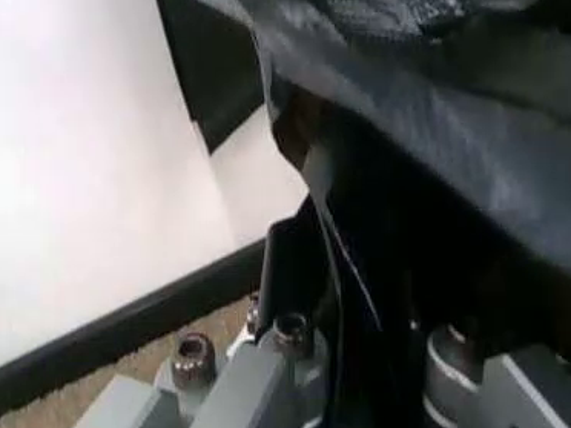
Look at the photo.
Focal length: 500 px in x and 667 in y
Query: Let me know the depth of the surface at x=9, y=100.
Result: 14.3 inches
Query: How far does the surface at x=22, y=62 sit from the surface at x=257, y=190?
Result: 9.0 inches
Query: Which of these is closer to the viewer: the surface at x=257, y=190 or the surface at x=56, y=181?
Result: the surface at x=56, y=181
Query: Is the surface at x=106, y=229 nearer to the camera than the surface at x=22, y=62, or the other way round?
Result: the surface at x=22, y=62
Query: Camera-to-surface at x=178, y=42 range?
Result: 13.7 inches
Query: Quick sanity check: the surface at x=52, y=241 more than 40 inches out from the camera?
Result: no
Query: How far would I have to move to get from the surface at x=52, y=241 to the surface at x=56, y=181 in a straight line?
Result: 1.9 inches
